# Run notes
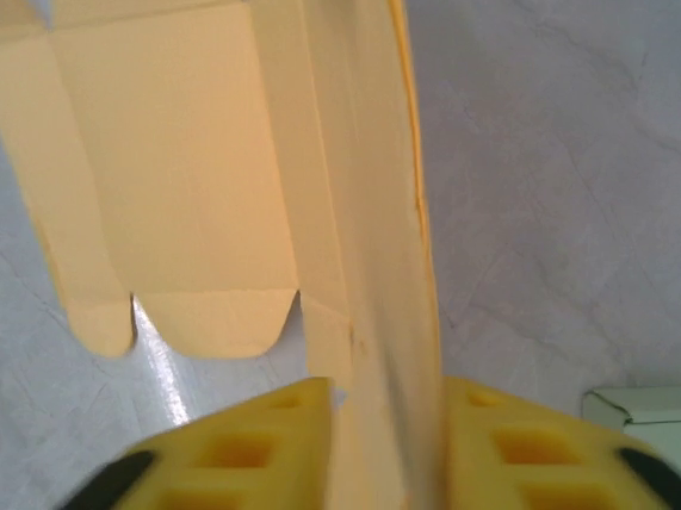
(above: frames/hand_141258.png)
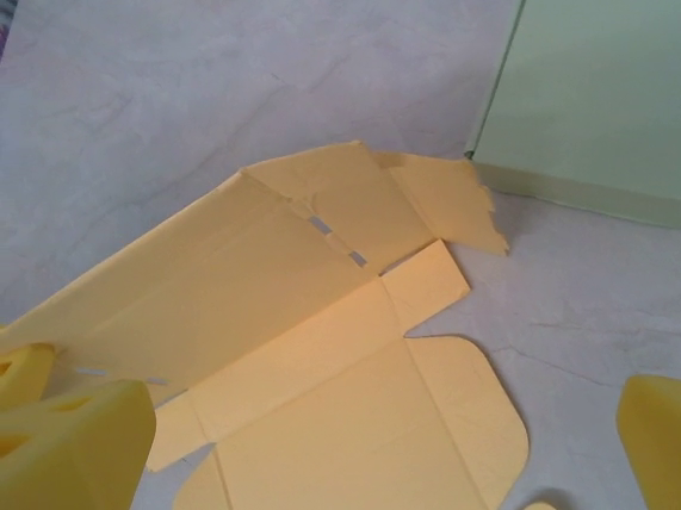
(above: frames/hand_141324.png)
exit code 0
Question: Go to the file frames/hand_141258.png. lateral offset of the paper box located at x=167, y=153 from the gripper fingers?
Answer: 4.6 inches left

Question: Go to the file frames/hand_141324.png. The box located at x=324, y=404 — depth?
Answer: roughly 11.1 inches

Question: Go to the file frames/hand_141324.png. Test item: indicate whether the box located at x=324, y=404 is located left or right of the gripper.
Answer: left

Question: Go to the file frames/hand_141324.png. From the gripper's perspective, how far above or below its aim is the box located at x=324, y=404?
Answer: 5.9 inches down

